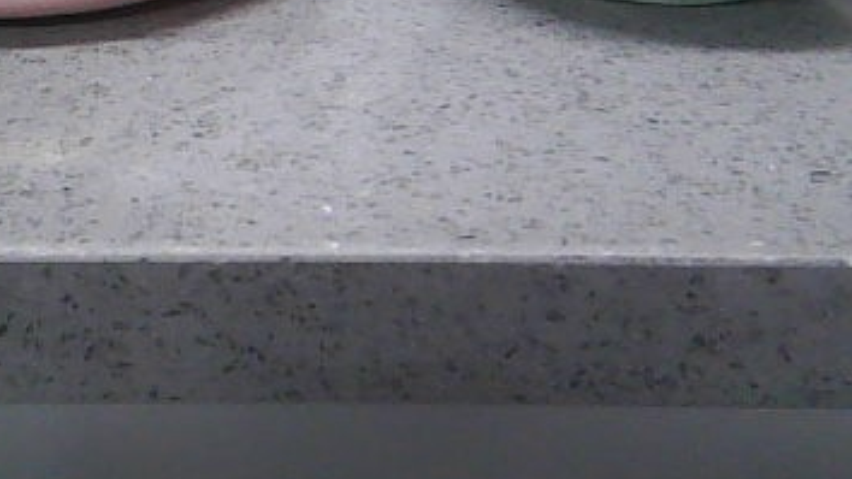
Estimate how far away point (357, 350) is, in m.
0.259
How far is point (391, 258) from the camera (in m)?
0.251
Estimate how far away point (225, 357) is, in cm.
26.0
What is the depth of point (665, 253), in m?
0.251
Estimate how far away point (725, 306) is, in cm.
25.4
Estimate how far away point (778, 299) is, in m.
0.253
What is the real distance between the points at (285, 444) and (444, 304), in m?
0.068
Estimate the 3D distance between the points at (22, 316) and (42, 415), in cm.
4.7
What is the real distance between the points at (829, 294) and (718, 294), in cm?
2.3
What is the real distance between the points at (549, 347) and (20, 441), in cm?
13.4
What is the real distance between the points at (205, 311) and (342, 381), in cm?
3.5
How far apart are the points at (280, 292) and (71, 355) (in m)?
0.049
